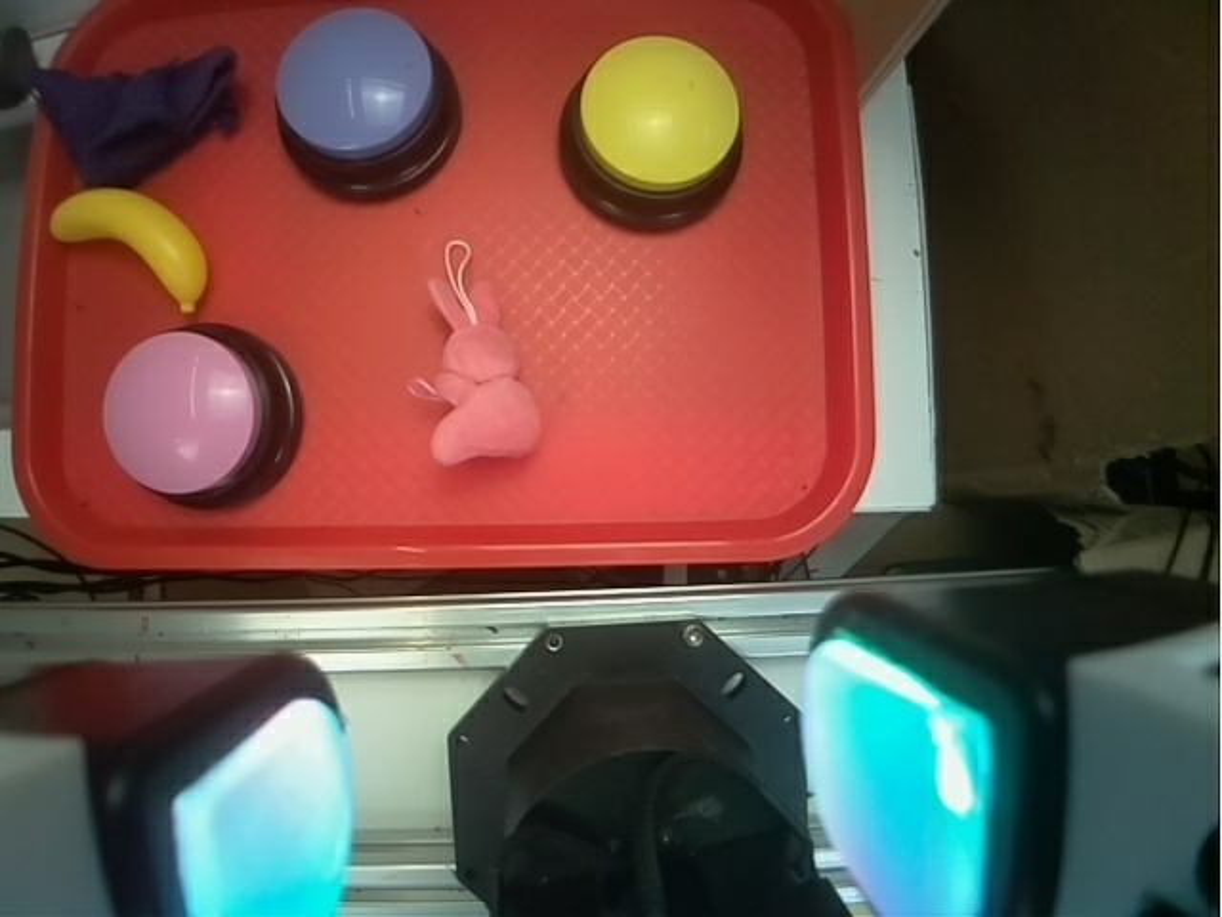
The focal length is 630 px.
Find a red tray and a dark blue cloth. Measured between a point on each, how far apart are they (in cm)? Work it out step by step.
Red tray: at (764, 440), depth: about 29.9 cm
Dark blue cloth: at (140, 106), depth: about 28.1 cm
Difference in the image plane: about 34.1 cm
Depth difference = 29.9 - 28.1 = 1.8 cm
Straight-line distance = sqrt(difference in the image plane^2 + depth difference^2) = sqrt(34.1^2 + 1.8^2) = 34.1 cm
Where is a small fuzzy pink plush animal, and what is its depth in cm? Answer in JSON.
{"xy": [480, 390], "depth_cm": 26.0}
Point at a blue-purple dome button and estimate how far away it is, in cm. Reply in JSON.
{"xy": [363, 94], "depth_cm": 27.1}
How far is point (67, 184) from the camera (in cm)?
29.4
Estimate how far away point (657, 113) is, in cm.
26.6
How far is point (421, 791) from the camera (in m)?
0.280
